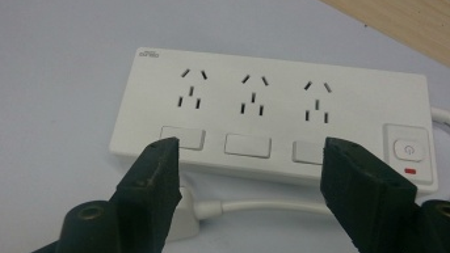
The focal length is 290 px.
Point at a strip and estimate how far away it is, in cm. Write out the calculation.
Position in the image: (276, 108)
Endpoints: (121, 104), (432, 136)
Size in the image = √((432 - 121)² + (136 - 104)²) = 313 px
Real size ≈ 20.9 cm
Distance from the camera = focal length · real size / size in the image = 290 · 20.9 / 313 = 19.4 cm
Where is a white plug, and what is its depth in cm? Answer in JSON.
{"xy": [184, 211], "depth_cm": 16.5}
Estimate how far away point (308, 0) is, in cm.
25.7
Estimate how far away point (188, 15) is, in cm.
25.7
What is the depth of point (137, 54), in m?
0.215
